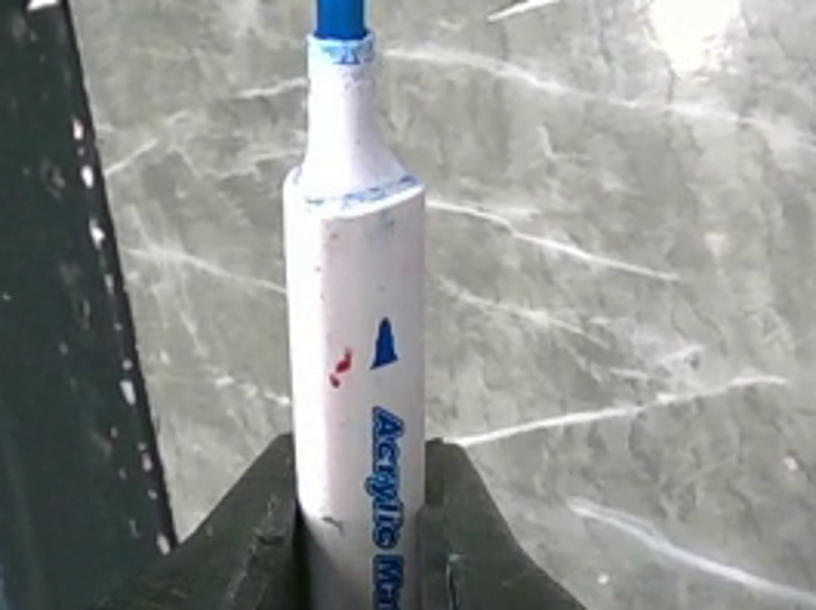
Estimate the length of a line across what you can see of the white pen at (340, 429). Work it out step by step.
Actual span ~ 1.3 cm
Endpoints: (294, 429), (423, 429)
Apparent span = 423 - 294 = 129 px
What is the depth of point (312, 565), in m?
0.123
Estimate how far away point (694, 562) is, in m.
0.228
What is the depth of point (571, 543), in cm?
24.0
